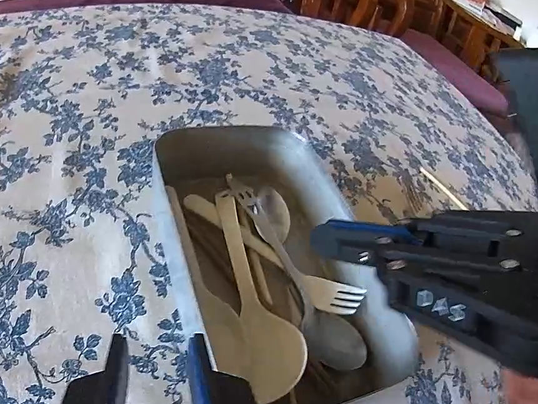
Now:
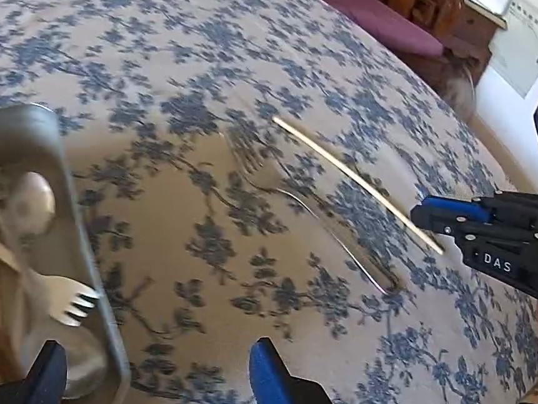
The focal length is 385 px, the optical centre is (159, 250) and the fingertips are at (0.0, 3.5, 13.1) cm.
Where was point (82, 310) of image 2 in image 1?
[350, 303]
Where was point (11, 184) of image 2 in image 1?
[255, 194]
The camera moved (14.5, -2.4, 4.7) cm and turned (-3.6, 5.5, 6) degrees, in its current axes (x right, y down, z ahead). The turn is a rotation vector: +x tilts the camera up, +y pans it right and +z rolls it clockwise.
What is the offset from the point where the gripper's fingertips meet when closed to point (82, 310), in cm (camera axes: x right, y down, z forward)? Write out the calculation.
Match in image 1: (350, 303)
Lens distortion: too large to triangulate
Depth by eye: about 20.2 cm
Right of the camera = (x - centre x) * depth / focal length = (82 - 159) * 20.2 / 385 = -4.0 cm
Down from the camera = (y - centre y) * depth / focal length = (310 - 250) * 20.2 / 385 = 3.1 cm
Offset = (right, down, depth) - fingertips = (-4.0, 3.1, 20.2) - (0.0, 3.5, 13.1) = (-4.0, -0.4, 7.1) cm
Between the fingers? no
